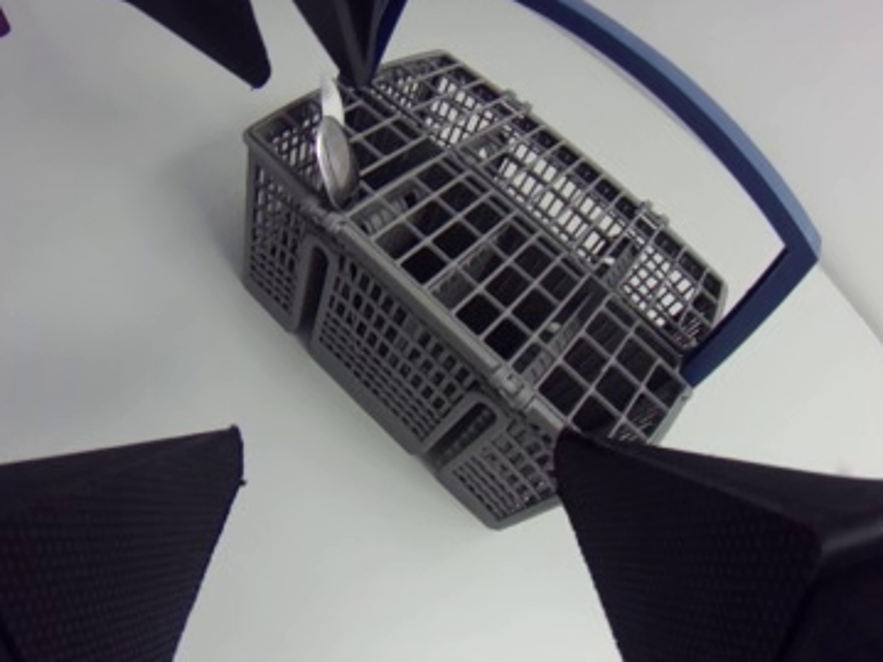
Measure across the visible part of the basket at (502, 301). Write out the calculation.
Actual size ≈ 17.8 cm
Edge pixels: (347, 389), (582, 154)
Size in the image = √((582 − 347)² + (389 − 154)²) = 332 px
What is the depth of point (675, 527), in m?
0.065
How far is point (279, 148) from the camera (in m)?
0.239
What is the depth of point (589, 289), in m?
0.240
